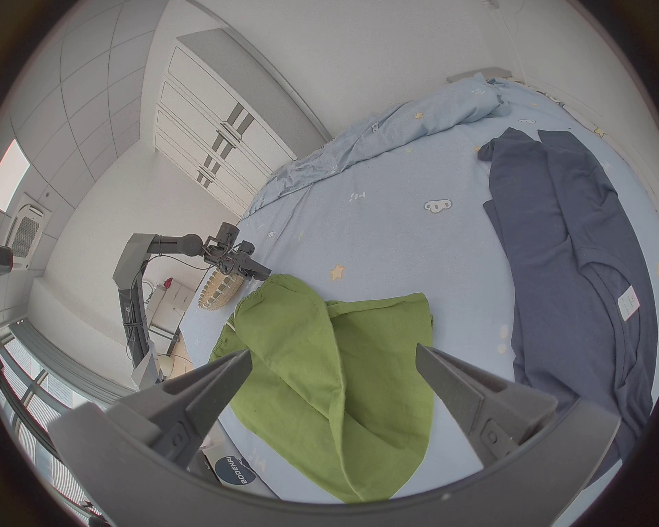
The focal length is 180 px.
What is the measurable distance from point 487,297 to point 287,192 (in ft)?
3.080

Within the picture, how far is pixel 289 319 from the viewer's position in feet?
0.984

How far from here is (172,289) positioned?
236.8 cm

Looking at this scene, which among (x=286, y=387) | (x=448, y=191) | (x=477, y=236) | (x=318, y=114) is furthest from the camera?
(x=318, y=114)

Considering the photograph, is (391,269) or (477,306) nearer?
(477,306)

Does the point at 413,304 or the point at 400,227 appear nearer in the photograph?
the point at 413,304

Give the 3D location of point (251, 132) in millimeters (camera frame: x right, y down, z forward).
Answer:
(-619, -1055, 1155)

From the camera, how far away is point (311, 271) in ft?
1.342

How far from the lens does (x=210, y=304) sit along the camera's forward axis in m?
0.508

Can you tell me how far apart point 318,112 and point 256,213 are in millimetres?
1135

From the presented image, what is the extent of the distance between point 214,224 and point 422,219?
3.252 m

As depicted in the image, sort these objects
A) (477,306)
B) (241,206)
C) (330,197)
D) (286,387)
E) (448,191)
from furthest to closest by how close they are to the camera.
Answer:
1. (241,206)
2. (330,197)
3. (448,191)
4. (286,387)
5. (477,306)

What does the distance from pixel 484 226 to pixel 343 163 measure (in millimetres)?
561

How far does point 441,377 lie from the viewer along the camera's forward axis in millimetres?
63

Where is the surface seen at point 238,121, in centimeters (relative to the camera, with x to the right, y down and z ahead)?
(-71.1, -112.9, 107.4)

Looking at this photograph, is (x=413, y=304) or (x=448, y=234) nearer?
(x=413, y=304)

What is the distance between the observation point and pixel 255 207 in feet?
3.845

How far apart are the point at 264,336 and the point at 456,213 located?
0.402 meters

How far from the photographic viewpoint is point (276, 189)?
0.958m

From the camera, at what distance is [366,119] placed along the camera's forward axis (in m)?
0.679

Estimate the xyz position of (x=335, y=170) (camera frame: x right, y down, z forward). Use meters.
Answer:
(0.029, -0.371, 0.652)

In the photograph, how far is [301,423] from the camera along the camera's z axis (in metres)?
0.195

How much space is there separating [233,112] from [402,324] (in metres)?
1.699
